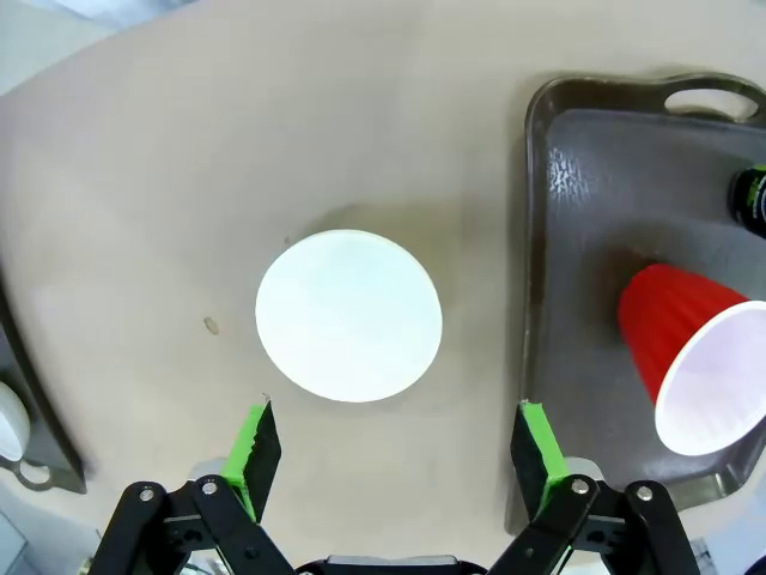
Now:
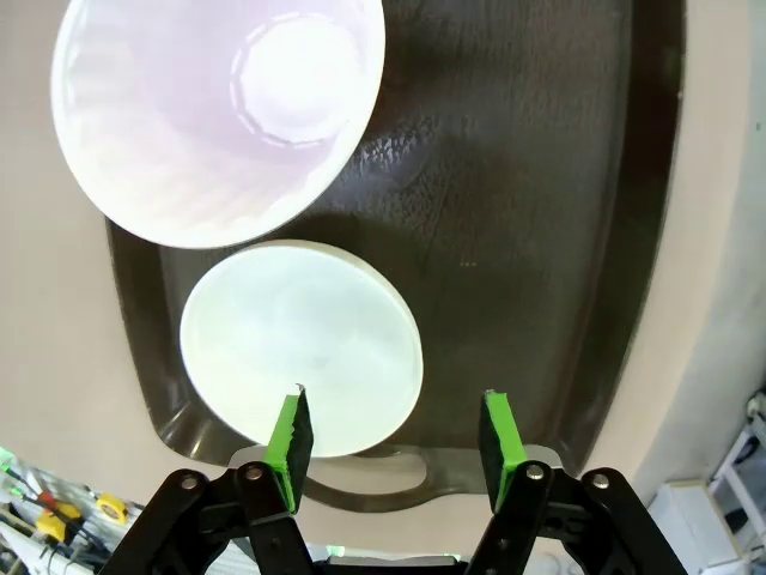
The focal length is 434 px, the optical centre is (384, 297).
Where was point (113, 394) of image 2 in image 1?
[438, 507]
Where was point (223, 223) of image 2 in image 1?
[715, 441]
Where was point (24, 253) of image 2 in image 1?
[361, 421]
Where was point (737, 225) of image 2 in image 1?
out of view
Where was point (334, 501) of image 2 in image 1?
hidden
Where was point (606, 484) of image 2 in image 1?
on the gripper
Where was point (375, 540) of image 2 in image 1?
hidden
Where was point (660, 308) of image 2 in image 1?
out of view
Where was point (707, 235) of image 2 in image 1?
out of view
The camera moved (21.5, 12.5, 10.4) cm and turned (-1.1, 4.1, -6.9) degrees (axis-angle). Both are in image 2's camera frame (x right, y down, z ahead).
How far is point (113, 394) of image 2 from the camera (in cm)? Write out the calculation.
In image 1: (438, 507)
Lens distortion: too large to triangulate
Estimated depth ≈ 29.1 cm
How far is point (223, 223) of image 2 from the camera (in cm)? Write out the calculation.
In image 1: (715, 441)
Lens distortion: too large to triangulate
Estimated depth ≈ 10.8 cm
